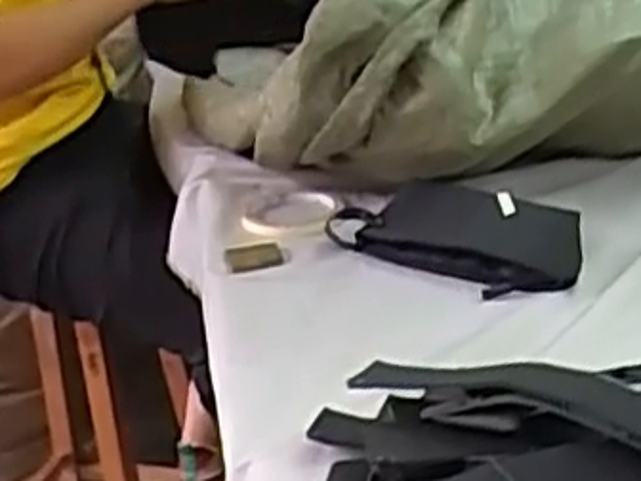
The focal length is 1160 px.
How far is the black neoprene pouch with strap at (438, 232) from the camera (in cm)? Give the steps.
Opposite edges: (335, 211), (578, 279)
Real size ≈ 21.6 cm
Apparent size = √((578 − 335)² + (279 − 211)²) = 252 px
Depth = focal length × real size ÷ apparent size = 1160 × 21.6 ÷ 252 = 99.4 cm
